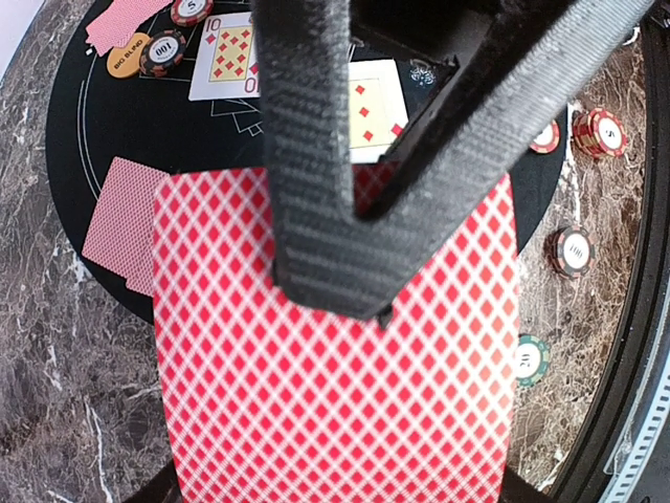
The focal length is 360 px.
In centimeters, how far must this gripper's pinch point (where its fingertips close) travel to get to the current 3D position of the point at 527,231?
22.3

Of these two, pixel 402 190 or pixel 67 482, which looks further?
pixel 67 482

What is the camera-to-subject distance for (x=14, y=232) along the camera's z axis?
0.263 m

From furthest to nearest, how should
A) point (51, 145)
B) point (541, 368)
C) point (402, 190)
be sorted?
point (51, 145)
point (541, 368)
point (402, 190)

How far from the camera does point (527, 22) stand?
0.128ft

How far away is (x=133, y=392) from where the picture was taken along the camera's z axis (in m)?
0.253

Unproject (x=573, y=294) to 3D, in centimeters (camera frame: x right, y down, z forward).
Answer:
(19.9, 3.4, 24.0)

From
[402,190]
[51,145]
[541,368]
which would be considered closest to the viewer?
[402,190]

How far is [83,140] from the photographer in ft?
0.856

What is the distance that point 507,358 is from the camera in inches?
2.03

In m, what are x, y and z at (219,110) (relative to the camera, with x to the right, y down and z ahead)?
(-0.083, -0.110, 0.255)

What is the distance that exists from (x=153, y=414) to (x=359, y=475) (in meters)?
0.263

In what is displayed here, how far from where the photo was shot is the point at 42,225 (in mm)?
262

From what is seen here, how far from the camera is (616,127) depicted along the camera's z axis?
22.0 centimetres

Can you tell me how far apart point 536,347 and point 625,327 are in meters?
0.106

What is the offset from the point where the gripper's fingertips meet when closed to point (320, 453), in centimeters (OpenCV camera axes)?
(-0.3, -2.0, -3.8)

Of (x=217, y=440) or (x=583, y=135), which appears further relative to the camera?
(x=583, y=135)

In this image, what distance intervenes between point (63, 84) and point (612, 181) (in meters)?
0.527

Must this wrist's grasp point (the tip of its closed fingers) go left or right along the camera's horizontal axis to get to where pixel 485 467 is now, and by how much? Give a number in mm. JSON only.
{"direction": "right", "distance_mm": 26}

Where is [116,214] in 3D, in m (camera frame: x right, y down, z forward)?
(-0.168, -0.031, 0.255)

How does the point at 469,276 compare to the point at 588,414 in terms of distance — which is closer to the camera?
the point at 469,276

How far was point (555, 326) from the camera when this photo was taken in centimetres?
24.0

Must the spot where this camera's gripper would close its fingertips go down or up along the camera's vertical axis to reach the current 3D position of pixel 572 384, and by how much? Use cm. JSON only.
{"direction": "down", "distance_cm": 5.5}

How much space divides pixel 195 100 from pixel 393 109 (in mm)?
155

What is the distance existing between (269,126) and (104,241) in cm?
27.3

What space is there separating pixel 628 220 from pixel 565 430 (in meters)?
0.192

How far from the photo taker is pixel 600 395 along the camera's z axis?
0.770 feet
